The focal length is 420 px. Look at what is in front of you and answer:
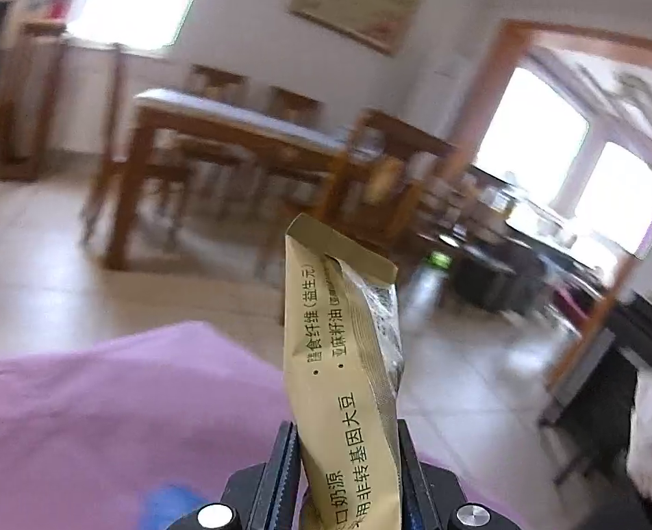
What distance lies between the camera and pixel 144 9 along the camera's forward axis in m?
2.51

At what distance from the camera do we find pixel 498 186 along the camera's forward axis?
8.429 ft

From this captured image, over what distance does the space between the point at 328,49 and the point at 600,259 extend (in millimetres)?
3206

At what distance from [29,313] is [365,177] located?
1395 mm

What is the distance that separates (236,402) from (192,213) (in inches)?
100.04

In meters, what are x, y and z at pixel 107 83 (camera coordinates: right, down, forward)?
(-1.554, -1.380, 2.582)

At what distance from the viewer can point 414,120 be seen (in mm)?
3236

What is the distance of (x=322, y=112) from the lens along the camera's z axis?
10.793 ft

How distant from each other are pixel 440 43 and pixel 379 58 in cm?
61.8

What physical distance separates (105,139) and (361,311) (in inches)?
81.96

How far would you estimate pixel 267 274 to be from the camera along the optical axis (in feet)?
7.30

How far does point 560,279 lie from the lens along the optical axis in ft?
9.26

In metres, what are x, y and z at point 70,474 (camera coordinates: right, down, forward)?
(-0.137, 0.104, 0.174)

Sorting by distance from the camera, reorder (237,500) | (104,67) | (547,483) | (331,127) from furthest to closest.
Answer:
(331,127) → (104,67) → (547,483) → (237,500)

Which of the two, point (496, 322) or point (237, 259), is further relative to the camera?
point (496, 322)

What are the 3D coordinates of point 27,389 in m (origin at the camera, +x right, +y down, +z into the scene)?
(-0.187, 0.068, 0.207)

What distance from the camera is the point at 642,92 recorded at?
271.3cm

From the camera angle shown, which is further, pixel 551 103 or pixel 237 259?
pixel 551 103

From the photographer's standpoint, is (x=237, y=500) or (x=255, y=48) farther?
(x=255, y=48)

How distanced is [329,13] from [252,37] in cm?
63.0

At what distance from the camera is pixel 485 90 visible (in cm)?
331.8

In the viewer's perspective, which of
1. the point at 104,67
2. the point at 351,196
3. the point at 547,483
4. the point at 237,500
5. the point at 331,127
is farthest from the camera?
the point at 331,127

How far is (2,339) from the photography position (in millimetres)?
1079
